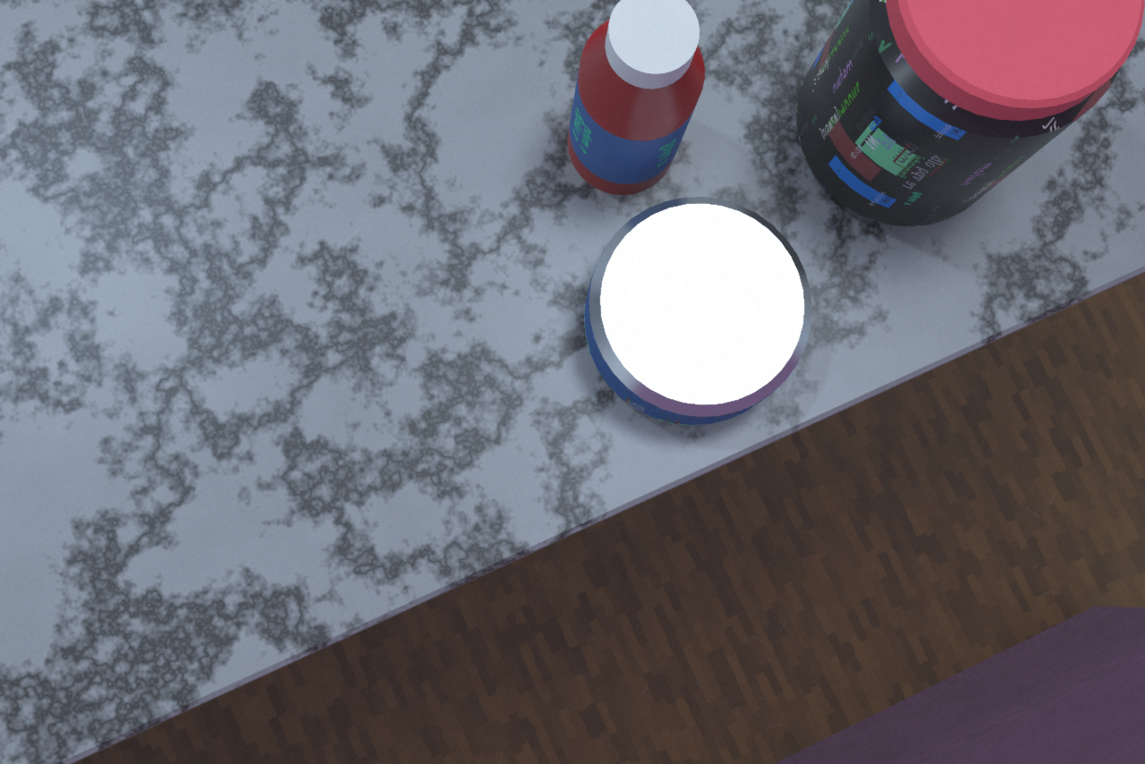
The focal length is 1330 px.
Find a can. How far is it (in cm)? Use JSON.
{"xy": [697, 310], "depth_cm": 50.0}
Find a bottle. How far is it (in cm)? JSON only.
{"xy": [635, 95], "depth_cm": 45.2}
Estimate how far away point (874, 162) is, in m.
0.491
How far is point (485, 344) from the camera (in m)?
0.528
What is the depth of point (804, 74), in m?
0.555
